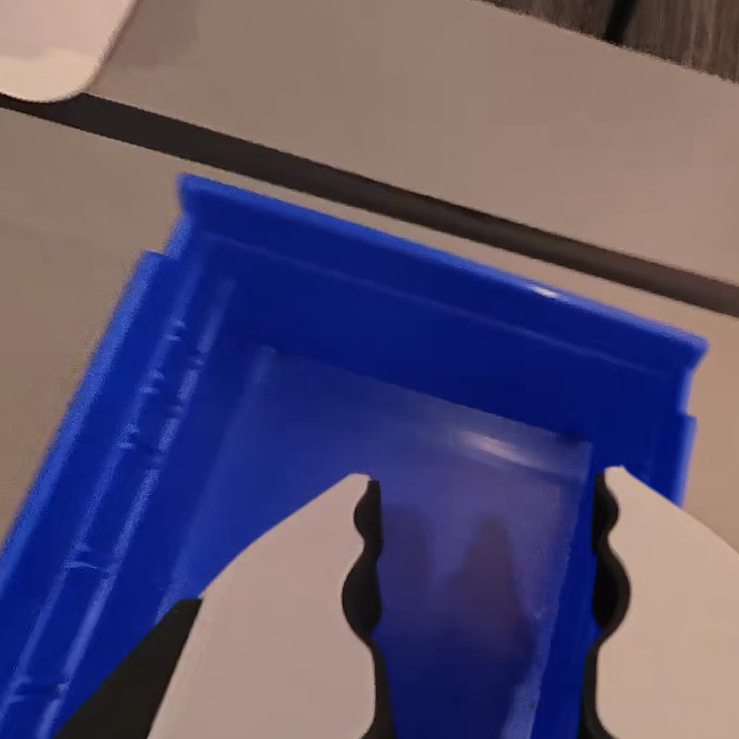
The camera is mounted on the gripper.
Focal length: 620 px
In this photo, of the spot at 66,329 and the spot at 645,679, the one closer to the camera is the spot at 645,679.
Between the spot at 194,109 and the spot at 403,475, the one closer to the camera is the spot at 403,475.
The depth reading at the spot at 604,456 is 12 inches.
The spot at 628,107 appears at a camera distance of 17 inches.
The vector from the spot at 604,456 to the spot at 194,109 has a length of 12 inches.
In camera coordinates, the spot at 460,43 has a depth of 18 inches.
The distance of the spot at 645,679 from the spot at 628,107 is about 17 inches.
